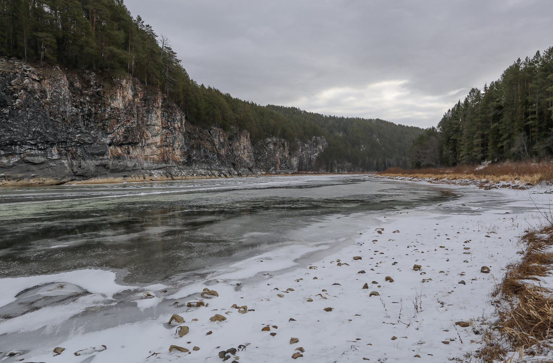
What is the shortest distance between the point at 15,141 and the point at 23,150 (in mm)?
1517

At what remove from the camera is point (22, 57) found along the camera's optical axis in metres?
42.7

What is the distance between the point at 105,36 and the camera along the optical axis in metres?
49.9

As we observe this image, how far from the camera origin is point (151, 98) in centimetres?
5534

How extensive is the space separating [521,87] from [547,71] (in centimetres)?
796

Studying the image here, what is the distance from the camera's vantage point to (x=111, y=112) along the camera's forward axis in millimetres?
47219

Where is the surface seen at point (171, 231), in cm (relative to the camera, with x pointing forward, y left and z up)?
(973, 407, -193)

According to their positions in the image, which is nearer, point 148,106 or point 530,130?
point 530,130

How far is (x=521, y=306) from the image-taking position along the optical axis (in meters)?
2.82

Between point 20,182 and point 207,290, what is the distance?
48.6 m

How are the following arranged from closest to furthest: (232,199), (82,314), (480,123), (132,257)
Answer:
(82,314) → (132,257) → (232,199) → (480,123)

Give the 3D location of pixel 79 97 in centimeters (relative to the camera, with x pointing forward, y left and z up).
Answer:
(4334, 3422, 1461)

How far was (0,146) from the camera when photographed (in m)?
35.2

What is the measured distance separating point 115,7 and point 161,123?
85.5ft

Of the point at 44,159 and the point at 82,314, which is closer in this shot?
the point at 82,314

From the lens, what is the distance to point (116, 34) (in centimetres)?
4944

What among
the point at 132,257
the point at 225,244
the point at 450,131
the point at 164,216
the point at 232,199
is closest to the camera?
the point at 132,257

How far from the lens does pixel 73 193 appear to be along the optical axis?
2497cm

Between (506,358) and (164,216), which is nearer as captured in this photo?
(506,358)

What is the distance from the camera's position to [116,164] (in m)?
47.4

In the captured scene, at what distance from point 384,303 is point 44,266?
7.72 m

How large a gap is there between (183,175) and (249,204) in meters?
50.0

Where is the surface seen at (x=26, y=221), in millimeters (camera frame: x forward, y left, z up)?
(11648, 11663, -1862)
